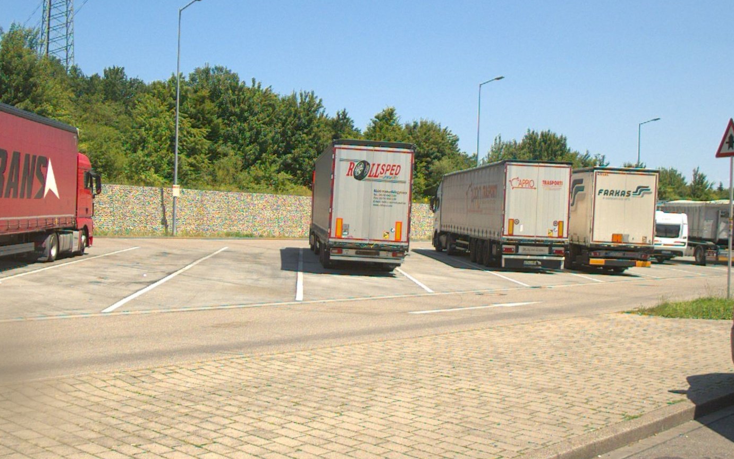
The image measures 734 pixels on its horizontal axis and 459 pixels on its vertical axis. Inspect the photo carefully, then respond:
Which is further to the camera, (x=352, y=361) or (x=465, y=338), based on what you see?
(x=465, y=338)

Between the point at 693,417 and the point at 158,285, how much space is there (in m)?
15.1

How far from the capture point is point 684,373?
922 cm

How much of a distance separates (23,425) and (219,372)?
2.42 metres

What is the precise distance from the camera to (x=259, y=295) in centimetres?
1912

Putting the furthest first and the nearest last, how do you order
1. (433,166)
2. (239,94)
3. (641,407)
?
(433,166) > (239,94) > (641,407)

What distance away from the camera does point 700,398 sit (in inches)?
309

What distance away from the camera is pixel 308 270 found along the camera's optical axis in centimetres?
2779

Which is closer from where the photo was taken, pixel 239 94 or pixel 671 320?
pixel 671 320

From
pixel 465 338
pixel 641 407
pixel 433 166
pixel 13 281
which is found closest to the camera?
pixel 641 407

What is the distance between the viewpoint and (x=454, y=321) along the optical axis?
14481mm

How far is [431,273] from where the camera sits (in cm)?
2919

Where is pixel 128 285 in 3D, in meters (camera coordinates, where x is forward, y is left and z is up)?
(20.02, 5.62, -1.27)

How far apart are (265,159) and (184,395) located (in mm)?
50684

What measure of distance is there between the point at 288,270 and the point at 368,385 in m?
19.2

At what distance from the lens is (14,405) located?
638cm

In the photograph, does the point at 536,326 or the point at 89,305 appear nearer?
the point at 536,326

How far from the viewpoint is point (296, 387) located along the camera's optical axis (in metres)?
7.59

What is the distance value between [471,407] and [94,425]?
3.00m

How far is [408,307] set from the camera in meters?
17.5

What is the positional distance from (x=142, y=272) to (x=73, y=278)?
291cm

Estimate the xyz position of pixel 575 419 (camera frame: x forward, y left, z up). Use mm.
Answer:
(6869, -1644, -1427)

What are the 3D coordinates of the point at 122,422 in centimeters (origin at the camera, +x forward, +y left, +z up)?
(611, 177, -132)
